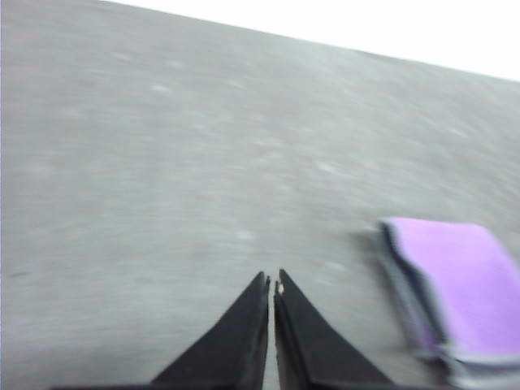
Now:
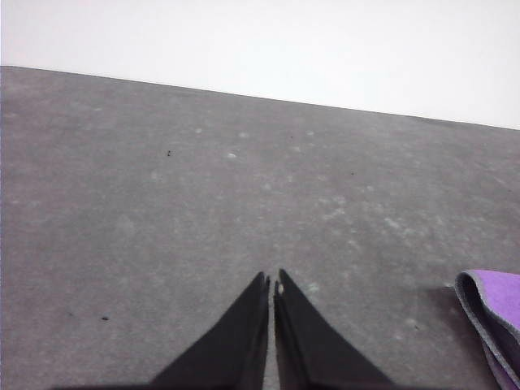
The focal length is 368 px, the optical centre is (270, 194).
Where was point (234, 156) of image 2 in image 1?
[163, 90]
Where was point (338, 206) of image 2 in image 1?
[273, 149]
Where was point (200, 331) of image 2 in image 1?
[123, 288]
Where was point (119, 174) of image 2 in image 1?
[25, 109]
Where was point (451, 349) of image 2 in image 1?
[369, 290]
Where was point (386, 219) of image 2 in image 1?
[320, 163]
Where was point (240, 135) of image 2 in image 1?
[169, 64]
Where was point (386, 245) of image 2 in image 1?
[318, 190]
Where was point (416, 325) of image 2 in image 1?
[340, 268]
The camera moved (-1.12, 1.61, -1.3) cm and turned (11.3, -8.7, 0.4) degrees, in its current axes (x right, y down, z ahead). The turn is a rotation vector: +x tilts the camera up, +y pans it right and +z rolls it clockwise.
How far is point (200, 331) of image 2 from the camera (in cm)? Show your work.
Same point in image 1: (123, 288)
Lens distortion: small
Corrected for the turn = (123, 288) rotated by (-11.3, 8.7, -0.4) degrees = (178, 365)
Disparity in y = 365 - 331 = 34 px
Pixels from centre = 365 - 194 = 171 px
Depth = (focal length * move down - pixels from centre * move ahead) / disparity = (368 * 1.61 - 171 * (-1.3)) / 34 = (592.48 - (-222.3)) / 34 = 814.78 / 34 = 24.0 cm
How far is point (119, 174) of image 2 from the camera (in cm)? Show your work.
Same point in image 1: (25, 109)
Lens distortion: small
Corrected for the turn = (25, 109) rotated by (-11.3, 8.7, -0.4) degrees = (103, 188)
Disparity in x = 103 - 119 = -16 px
Pixels from centre = 103 - 270 = -167 px
Depth = (focal length * move right - pixels from centre * move ahead) / disparity = (368 * (-1.12) - (-167) * (-1.3)) / (-16) = (-412.16 - 217.1) / (-16) = -629.26 / (-16) = 39.3 cm
